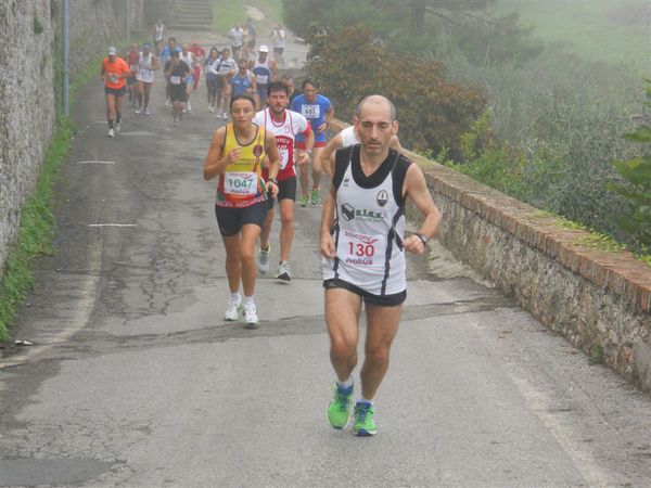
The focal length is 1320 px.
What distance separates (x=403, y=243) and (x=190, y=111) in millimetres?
28950

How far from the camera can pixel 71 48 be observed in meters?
35.8

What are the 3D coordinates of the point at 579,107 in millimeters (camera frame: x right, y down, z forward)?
(3897, -2086, 20281)

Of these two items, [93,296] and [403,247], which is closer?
[403,247]

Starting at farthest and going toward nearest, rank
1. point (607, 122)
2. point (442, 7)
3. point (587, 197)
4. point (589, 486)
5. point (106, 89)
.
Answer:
point (442, 7) → point (106, 89) → point (607, 122) → point (587, 197) → point (589, 486)

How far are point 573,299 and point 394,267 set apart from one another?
10.9 feet

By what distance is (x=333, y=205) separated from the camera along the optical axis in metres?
7.64

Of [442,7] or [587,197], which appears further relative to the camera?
[442,7]

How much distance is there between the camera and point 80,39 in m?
38.5

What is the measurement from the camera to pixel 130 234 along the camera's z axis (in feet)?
54.3

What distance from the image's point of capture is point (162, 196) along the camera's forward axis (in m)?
20.0

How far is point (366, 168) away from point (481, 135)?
1689cm

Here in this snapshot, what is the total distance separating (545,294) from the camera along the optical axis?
36.6 ft

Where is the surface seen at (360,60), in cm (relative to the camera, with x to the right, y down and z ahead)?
(76, -396, 2850)

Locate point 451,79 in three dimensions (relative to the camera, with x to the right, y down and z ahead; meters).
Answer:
(3.09, -4.02, 32.34)

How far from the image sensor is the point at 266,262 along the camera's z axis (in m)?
13.9

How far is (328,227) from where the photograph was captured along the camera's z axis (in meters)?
7.61

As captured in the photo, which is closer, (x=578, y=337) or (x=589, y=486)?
(x=589, y=486)

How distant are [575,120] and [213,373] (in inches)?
378

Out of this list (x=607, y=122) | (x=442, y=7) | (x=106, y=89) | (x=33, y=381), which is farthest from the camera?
(x=442, y=7)

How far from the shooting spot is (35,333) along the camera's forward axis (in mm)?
11234

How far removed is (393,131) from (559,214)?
6950mm

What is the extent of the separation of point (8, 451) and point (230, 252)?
172 inches
